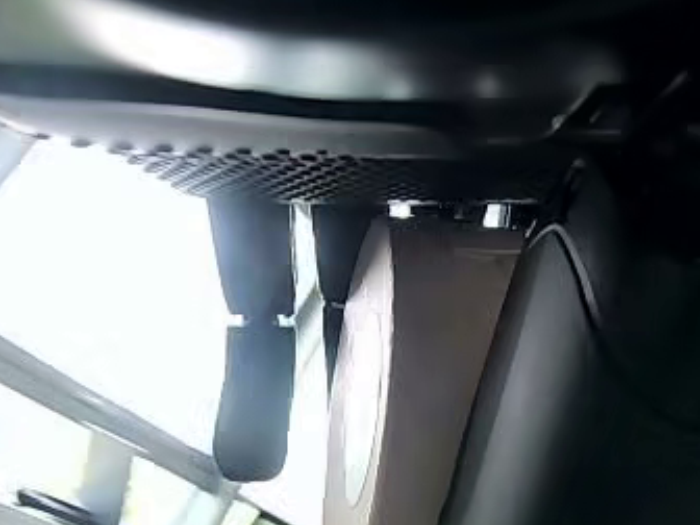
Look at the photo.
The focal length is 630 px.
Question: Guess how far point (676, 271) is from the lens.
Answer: 5.7cm

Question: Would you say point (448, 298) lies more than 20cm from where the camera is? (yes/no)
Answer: No

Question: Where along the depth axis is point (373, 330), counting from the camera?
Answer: 10.0cm

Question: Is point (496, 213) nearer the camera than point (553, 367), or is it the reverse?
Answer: Point (553, 367)

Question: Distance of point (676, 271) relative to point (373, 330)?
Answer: 5.1cm

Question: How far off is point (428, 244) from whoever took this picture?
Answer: 9.5cm

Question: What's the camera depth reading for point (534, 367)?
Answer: 6.9cm

